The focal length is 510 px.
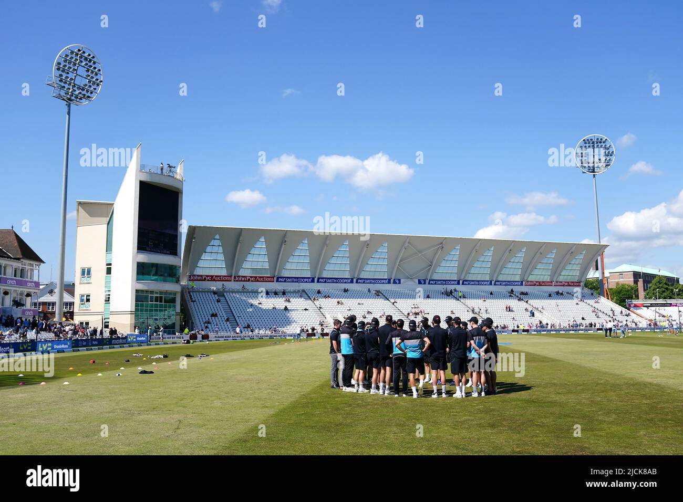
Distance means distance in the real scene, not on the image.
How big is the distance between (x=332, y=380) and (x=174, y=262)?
1889 inches

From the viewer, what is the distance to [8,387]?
1587 cm

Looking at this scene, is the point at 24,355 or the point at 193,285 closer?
the point at 24,355

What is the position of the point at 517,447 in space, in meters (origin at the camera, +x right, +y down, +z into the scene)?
(2.67, 2.98, 7.71)

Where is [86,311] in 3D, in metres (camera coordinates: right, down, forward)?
(-30.17, 7.18, 60.25)

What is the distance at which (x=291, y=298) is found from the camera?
7400 cm

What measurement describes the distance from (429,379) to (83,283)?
5590cm

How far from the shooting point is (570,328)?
7294 cm

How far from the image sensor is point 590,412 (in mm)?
10625

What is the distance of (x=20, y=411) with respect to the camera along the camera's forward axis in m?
11.3

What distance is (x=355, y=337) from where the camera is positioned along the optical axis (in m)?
14.9

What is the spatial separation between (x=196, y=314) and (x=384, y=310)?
26.2m

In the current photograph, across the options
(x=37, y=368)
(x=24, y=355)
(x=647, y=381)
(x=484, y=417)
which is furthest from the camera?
(x=24, y=355)

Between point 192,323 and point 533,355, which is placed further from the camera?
point 192,323

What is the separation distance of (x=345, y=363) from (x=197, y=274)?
201ft

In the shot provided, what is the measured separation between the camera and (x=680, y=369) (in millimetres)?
18531

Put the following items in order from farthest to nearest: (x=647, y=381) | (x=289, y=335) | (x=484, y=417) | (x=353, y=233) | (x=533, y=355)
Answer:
(x=353, y=233)
(x=289, y=335)
(x=533, y=355)
(x=647, y=381)
(x=484, y=417)

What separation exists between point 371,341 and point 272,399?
3.24m

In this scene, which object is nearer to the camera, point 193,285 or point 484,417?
point 484,417

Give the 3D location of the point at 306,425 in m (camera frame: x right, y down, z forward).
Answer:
(-0.67, 3.29, 9.61)

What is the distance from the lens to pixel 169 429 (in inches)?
364
